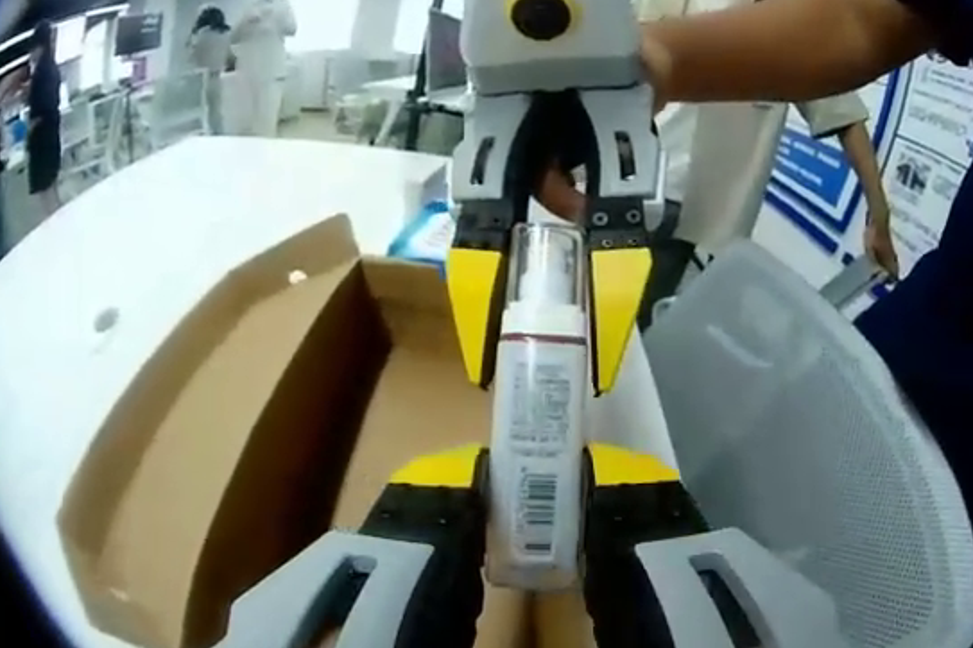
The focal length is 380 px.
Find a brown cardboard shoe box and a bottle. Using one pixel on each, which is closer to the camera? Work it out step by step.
Brown cardboard shoe box: pixel (312, 373), depth ≈ 19.7 cm
Bottle: pixel (543, 344), depth ≈ 11.2 cm
Comparison: 11.2 < 19.7
Closer: bottle
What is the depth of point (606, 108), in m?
0.148
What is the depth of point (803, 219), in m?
1.450
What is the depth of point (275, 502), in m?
0.137
